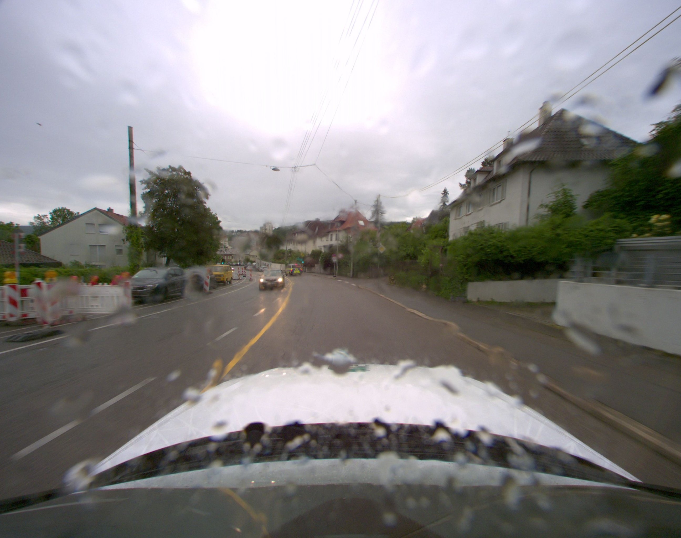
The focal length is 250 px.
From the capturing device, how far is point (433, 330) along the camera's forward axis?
19.9ft

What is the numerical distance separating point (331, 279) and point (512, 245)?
21586 millimetres

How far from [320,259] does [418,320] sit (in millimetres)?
44142

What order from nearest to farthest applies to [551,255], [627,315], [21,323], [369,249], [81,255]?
[627,315]
[21,323]
[551,255]
[369,249]
[81,255]

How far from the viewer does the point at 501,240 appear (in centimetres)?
980

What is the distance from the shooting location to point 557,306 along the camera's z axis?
6112 mm

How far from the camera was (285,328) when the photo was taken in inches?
259

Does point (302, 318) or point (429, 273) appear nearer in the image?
point (302, 318)

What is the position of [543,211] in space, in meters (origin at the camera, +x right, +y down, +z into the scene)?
(11.73, -3.29, 15.08)

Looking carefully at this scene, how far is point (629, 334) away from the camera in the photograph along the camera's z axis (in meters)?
4.65

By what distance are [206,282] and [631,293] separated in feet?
58.2

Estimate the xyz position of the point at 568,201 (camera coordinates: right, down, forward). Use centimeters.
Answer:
(1122, -331, 1283)

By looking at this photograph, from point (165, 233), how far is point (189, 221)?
4.65 meters

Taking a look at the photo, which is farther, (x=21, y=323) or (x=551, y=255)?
(x=551, y=255)

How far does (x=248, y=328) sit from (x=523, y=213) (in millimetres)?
16464

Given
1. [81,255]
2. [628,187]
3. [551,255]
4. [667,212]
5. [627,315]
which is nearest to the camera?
[627,315]

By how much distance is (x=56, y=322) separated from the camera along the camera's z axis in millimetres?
7342

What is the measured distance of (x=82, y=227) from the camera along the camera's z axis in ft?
107

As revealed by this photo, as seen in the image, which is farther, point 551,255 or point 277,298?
point 277,298

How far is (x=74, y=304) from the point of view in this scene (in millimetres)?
7894

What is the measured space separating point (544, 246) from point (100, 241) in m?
46.1

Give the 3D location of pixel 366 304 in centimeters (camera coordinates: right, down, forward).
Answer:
(85, 149, 1032)

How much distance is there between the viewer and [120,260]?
34.3 meters
